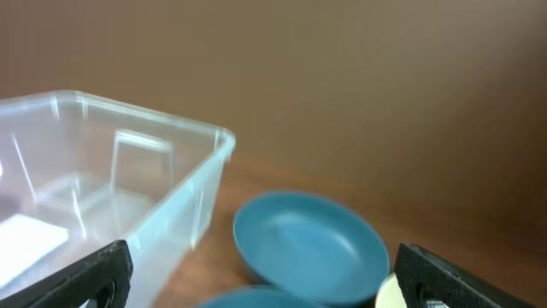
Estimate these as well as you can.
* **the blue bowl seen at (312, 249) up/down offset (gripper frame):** Down by 22.2 cm
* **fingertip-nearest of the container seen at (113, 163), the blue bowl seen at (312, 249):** The blue bowl
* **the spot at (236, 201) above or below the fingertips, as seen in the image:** Above
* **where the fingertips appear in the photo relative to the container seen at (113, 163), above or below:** Below
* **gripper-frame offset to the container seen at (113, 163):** Left by 24.1 cm, down by 11.7 cm, forward by 29.9 cm
